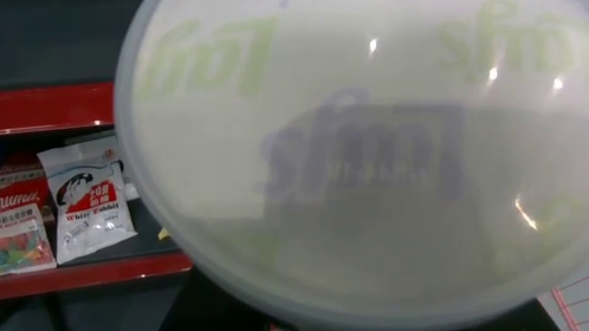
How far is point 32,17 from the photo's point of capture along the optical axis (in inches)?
16.62

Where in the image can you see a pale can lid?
(379, 131)

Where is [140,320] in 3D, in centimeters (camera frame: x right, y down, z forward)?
(-40.0, 40.7, 102.5)

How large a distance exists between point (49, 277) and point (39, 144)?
11.37 inches

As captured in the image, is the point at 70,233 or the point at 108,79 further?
the point at 70,233

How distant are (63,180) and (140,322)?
47.9 cm

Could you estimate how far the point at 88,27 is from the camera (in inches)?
16.23

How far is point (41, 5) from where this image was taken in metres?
0.437

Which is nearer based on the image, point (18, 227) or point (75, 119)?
point (75, 119)

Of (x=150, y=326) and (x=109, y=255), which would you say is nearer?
(x=109, y=255)

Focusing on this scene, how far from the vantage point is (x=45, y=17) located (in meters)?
0.422

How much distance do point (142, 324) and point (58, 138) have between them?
0.515 metres

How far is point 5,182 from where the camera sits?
0.754 metres

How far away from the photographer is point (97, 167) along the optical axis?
75.1 cm

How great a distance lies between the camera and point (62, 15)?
0.424m

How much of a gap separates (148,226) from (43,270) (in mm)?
187

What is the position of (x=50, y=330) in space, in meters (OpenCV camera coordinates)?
(-0.626, 0.425, 1.018)

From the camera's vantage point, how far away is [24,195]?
0.720 m
